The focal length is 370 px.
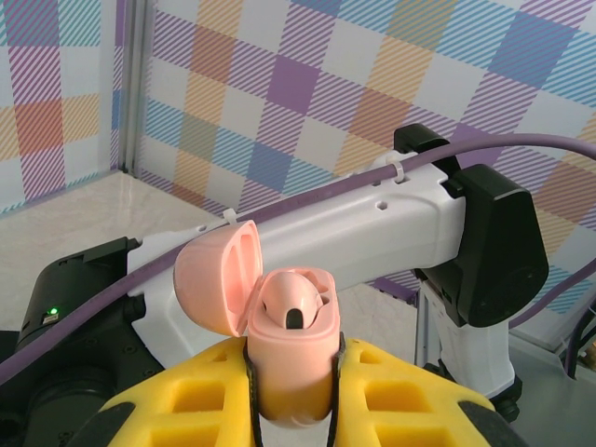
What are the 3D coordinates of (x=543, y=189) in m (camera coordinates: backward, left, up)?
(-0.633, -0.438, 0.062)

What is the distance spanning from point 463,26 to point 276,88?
1.105ft

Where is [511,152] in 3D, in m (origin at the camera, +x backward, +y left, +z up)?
(-0.626, -0.378, 0.125)

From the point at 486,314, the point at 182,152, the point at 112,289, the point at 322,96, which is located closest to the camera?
the point at 112,289

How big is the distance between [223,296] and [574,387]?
84.1 centimetres

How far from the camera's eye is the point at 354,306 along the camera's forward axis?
2.196 feet

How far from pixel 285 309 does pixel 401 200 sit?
5.26 inches

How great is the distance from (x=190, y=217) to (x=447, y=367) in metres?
0.549

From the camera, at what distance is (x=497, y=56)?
57.6cm

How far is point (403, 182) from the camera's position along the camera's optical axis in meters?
0.206

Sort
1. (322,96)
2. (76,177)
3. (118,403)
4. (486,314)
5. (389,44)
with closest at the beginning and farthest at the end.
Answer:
(118,403), (486,314), (389,44), (322,96), (76,177)

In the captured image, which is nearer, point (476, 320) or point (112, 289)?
point (112, 289)

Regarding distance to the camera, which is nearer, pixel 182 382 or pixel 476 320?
pixel 182 382

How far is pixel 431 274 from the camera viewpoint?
0.258 meters

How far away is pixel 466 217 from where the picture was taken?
19.7cm

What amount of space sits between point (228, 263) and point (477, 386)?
382 mm

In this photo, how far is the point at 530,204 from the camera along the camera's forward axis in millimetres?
185

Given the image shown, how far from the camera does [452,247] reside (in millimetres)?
210

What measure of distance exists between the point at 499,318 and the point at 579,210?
52.7 centimetres

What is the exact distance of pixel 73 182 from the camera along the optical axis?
0.756 m

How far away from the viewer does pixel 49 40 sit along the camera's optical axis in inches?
23.17

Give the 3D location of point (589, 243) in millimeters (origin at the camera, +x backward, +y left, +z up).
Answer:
(-646, -531, -34)

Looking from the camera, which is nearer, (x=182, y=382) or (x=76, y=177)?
(x=182, y=382)
